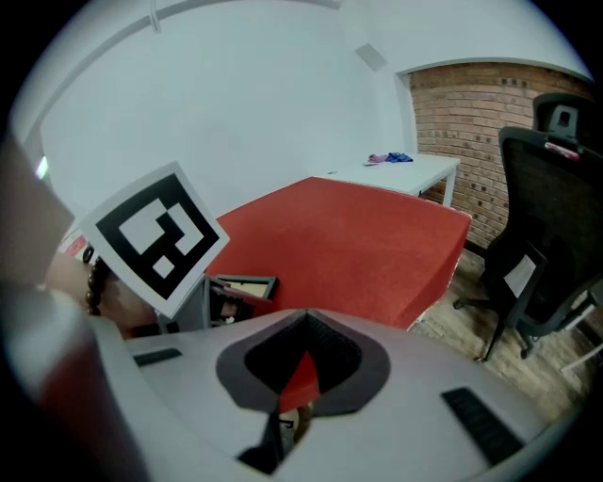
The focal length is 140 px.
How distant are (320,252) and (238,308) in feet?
0.577

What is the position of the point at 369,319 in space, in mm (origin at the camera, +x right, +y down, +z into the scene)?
(79, 97, 150)

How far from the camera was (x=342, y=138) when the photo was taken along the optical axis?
2.656ft

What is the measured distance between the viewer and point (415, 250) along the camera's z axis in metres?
0.205

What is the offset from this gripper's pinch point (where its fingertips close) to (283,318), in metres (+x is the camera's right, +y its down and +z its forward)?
(-0.007, -0.002, -0.022)

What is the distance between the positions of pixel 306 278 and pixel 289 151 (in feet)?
2.485

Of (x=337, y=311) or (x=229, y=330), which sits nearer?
(x=229, y=330)

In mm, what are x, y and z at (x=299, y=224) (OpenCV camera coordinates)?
(-15, -42, 385)

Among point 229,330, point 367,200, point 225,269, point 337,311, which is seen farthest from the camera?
point 367,200

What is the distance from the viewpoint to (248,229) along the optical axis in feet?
1.501

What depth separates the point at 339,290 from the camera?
19.6 cm

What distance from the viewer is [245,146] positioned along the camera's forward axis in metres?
0.625

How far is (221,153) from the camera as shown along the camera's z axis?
59.3 cm

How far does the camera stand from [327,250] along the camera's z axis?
27.0 cm

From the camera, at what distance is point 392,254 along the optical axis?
0.216 m

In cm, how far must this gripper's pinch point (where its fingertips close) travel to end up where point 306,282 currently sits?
11.8

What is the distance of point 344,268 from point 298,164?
74.9 cm

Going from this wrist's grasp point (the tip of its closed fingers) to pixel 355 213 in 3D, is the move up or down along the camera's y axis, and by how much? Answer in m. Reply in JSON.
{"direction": "up", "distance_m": 0.122}

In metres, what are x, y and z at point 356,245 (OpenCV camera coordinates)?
(0.098, 0.010, 0.259)

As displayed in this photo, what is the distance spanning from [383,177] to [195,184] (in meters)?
0.890

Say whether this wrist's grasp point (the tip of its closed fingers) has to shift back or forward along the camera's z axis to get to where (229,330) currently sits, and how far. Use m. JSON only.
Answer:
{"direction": "back", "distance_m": 0.043}

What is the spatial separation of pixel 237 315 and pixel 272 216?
39.4cm

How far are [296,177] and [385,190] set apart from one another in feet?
1.799

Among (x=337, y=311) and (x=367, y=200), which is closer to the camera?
(x=337, y=311)

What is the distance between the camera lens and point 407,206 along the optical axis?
12.22 inches

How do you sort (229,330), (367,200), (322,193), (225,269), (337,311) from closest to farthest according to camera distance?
(229,330), (337,311), (225,269), (367,200), (322,193)

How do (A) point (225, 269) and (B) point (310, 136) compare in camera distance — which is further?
(B) point (310, 136)
